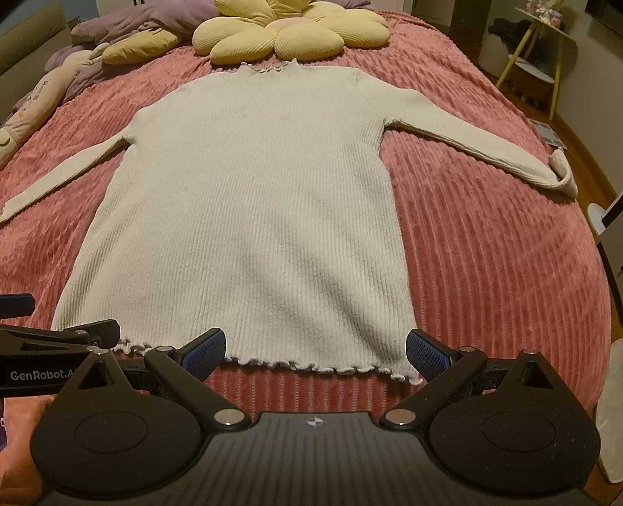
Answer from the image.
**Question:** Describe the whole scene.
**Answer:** A cream ribbed top with long sleeves lies on a bed with a pink ribbed cover, with cushions and purple bedding at the far end. The dark jaws of a gripper reach in from the bottom edge, and a small table with thin legs stands in the background on the right.

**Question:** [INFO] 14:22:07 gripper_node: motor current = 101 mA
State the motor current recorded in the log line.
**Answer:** The recorded motor current is 101 mA.

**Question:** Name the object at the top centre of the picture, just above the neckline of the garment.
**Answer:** A yellow flower-shaped cushion

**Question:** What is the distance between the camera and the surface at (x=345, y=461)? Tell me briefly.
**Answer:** Roughly 4.4 cm.

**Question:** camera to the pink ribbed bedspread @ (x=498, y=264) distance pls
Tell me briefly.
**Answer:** Around 25.9 cm.

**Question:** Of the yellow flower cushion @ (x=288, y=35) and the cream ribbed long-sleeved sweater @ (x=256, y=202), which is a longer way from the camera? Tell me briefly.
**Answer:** That would be the yellow flower cushion.

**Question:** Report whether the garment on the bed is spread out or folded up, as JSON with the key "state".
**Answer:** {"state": "spread out"}

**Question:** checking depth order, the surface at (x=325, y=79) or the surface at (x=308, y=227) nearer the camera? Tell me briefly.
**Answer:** The surface at (x=308, y=227) is nearer the lens.

